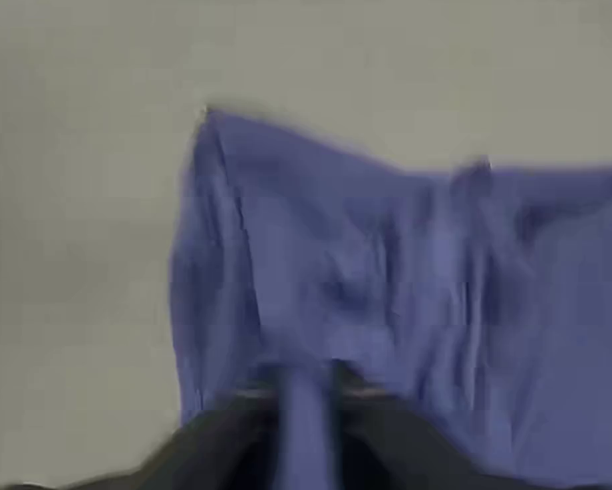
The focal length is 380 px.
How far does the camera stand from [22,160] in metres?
0.220

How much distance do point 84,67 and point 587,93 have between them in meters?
0.571

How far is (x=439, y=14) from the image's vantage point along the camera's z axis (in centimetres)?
37.7

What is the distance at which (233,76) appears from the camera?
10.82 inches

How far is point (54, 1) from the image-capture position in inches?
11.43

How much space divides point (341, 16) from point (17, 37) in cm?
33.3

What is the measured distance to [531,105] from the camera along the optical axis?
33.2 cm

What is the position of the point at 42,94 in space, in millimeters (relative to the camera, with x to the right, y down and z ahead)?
(-216, -117, 243)

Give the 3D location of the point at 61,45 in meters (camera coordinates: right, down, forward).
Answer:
(-0.224, -0.175, 0.264)

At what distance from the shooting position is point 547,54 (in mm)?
396

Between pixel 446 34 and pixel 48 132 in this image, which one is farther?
pixel 446 34

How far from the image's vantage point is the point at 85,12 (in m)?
0.286

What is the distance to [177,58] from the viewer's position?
274 mm

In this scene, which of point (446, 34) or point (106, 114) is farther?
point (446, 34)

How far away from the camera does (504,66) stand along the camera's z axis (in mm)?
352

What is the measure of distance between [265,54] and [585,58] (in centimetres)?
49.2

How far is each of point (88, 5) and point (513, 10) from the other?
0.570 metres

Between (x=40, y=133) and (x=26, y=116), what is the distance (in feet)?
0.087

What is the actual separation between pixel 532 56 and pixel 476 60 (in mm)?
115

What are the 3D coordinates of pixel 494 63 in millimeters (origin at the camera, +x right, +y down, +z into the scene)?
(210, -194, 351)
